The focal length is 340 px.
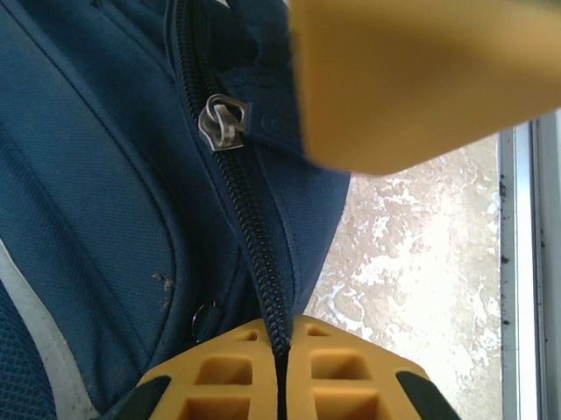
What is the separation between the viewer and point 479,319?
0.160m

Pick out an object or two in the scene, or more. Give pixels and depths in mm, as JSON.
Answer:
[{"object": "zip", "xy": [264, 263], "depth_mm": 80}]

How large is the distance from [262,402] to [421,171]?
6.33 inches

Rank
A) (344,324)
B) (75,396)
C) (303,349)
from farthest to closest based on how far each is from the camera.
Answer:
(344,324) > (75,396) > (303,349)

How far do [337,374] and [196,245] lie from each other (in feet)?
0.212

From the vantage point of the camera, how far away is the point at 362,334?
6.29 inches

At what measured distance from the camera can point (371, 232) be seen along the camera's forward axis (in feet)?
0.574

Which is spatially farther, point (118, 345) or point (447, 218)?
point (447, 218)

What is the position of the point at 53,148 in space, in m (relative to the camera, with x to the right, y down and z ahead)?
(-0.081, -0.022, 0.123)

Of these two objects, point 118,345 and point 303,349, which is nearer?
point 303,349

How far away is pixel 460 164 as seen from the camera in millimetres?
185

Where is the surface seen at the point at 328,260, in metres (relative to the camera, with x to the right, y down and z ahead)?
(0.025, 0.025, 0.171)

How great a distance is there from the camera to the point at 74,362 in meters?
0.117

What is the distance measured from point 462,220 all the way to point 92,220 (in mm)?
169

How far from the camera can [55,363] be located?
115 millimetres

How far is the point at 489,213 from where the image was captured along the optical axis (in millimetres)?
176

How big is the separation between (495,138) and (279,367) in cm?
18.5

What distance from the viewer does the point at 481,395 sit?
15.0cm
